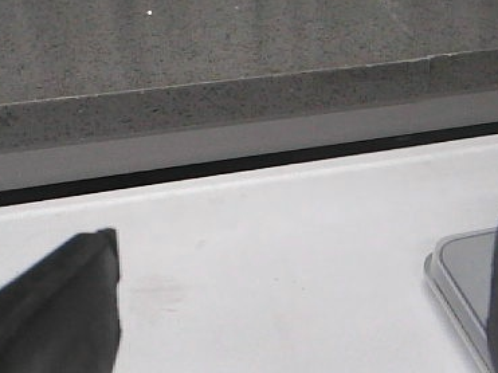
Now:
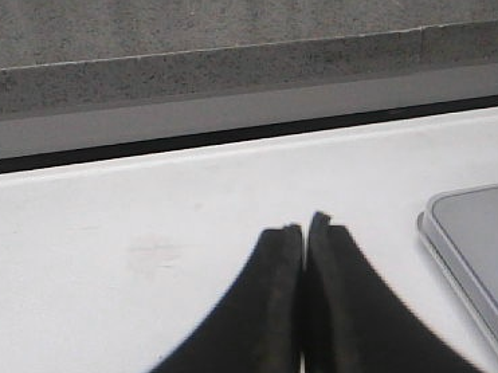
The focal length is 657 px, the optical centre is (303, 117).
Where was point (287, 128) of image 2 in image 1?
[293, 156]
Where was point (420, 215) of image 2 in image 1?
[428, 257]
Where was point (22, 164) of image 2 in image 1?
[24, 196]
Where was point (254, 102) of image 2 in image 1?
[259, 132]
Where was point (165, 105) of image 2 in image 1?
[169, 136]
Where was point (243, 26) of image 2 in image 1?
[248, 54]
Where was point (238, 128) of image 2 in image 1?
[243, 157]
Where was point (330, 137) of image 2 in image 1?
[336, 166]
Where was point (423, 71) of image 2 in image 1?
[431, 99]
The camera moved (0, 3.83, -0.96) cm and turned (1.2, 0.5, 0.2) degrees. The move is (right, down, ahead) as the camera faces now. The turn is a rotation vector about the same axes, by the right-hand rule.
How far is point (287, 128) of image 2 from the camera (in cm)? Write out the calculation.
Match in image 1: (293, 156)
Lens distortion: small
Corrected for the turn = (293, 156) rotated by (-1.2, -0.5, -0.2) degrees = (287, 170)
Disparity in y = 170 - 128 = 42 px
Pixels from centre = 170 - 117 = 53 px
Depth = (focal length * move down - pixels from centre * move ahead) / disparity = (657 * 3.83 - 53 * (-0.96)) / 42 = (2516.31 - (-50.88)) / 42 = 2567.19 / 42 = 61.1 cm
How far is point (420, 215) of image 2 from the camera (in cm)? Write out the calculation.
Match in image 1: (428, 257)
Lens distortion: small
Corrected for the turn = (428, 257) rotated by (-1.2, -0.5, -0.2) degrees = (423, 271)
Disparity in y = 271 - 215 = 56 px
Pixels from centre = 271 - 117 = 154 px
Depth = (focal length * move down - pixels from centre * move ahead) / disparity = (657 * 3.83 - 154 * (-0.96)) / 56 = (2516.31 - (-147.84)) / 56 = 2664.15 / 56 = 47.6 cm
